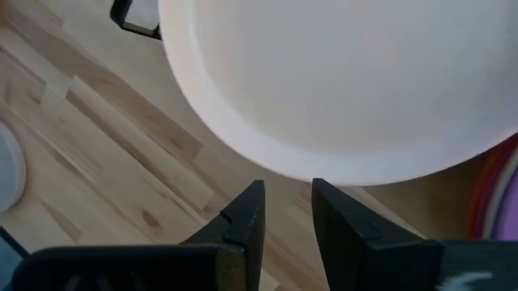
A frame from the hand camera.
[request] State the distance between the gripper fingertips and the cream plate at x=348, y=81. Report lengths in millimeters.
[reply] ~76 mm
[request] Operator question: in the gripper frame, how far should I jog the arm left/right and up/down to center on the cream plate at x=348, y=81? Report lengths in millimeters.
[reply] right 36 mm, up 38 mm
